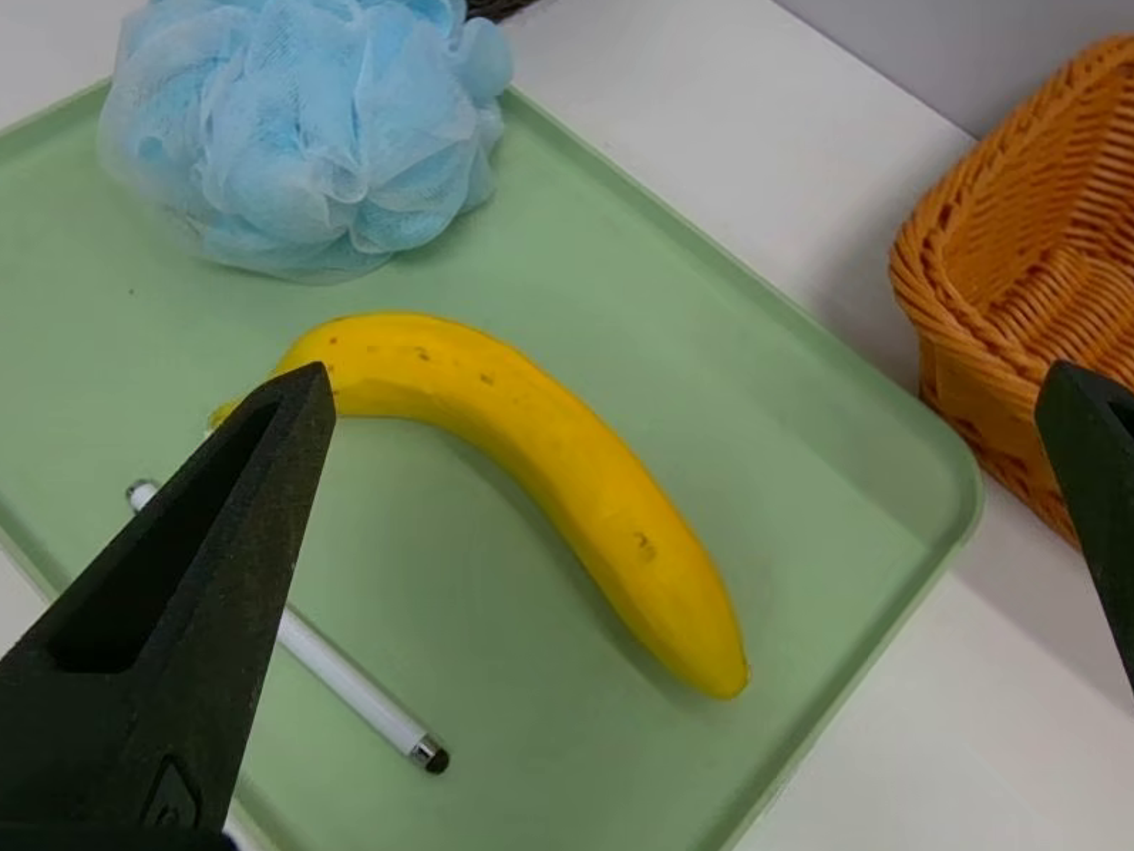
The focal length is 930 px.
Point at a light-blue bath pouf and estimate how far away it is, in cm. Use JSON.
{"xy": [300, 114], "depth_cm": 28.3}
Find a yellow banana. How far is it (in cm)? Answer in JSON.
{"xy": [414, 366], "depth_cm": 30.7}
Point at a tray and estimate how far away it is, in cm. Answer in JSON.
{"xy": [47, 342], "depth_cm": 33.3}
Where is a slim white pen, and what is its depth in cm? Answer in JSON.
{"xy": [300, 643], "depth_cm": 28.7}
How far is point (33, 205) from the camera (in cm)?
36.0
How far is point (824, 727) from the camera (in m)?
0.30
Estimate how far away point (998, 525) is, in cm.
34.8
